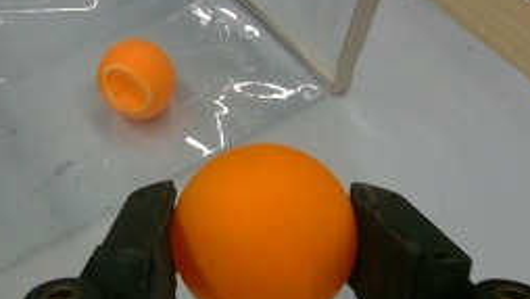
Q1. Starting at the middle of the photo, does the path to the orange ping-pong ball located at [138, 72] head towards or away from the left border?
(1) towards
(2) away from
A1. 1

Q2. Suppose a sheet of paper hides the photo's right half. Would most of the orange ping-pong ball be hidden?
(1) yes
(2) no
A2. 2

